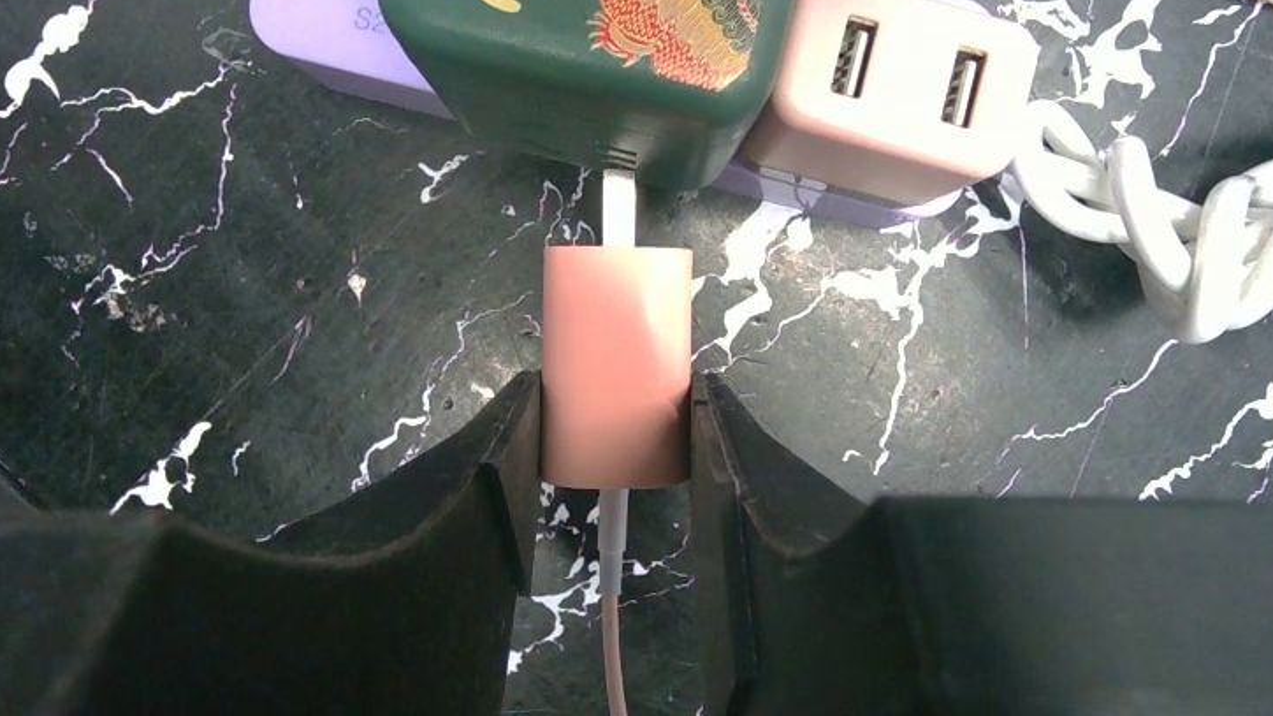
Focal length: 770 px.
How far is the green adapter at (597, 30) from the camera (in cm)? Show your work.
Physical size ≈ 5.3 cm
Opposite edges: (392, 30), (785, 30)
Size in pixels = 785 − 392 = 393 px
Distance = focal length × physical size ÷ size in pixels = 770 × 5.3 ÷ 393 = 10.4 cm
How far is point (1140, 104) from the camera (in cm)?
19.4
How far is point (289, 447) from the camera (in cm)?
19.4
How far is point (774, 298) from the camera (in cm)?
19.4
